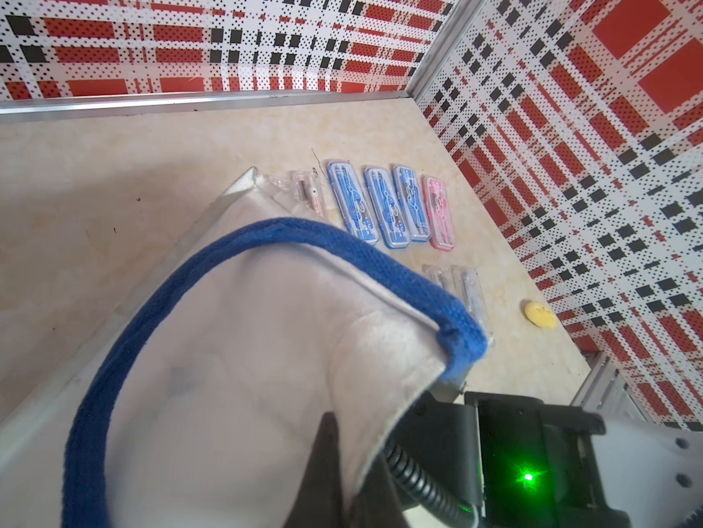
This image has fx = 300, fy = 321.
Q: How far does the camera sit from the surface at (x=607, y=178) in m?
A: roughly 0.585 meters
Q: How far does the camera sit from the surface at (x=210, y=151) in m?
A: roughly 0.448 meters
Q: How far does the camera sit from the surface at (x=0, y=322) in m?
A: roughly 0.273 meters
Q: How far does the camera sit from the surface at (x=511, y=56) in m?
A: roughly 0.632 meters
Q: How far does the camera sit from the surface at (x=263, y=63) in m?
A: roughly 0.538 meters
Q: How far does the camera sit from the surface at (x=542, y=147) in m?
A: roughly 0.646 meters
